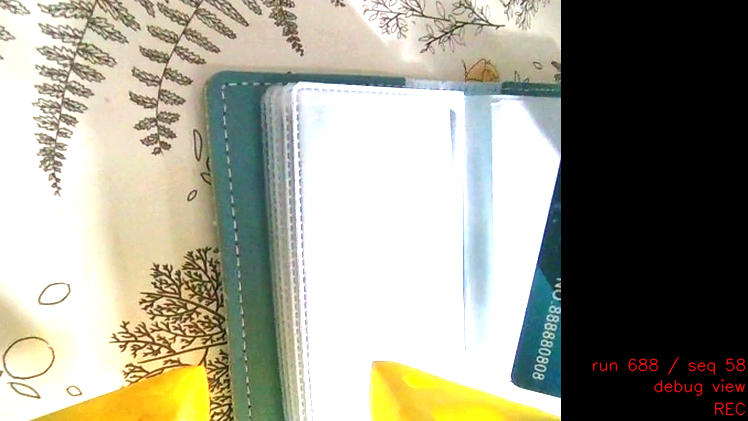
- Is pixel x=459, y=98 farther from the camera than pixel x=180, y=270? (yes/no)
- yes
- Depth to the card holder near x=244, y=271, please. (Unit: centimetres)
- 10.1 centimetres
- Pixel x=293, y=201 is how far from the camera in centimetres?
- 9.9 centimetres
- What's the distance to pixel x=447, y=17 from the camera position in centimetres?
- 13.6 centimetres
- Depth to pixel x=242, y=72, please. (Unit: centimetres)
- 10.2 centimetres
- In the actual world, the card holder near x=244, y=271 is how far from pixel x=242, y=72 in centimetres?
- 4.7 centimetres
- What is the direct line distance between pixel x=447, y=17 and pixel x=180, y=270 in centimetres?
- 11.2 centimetres
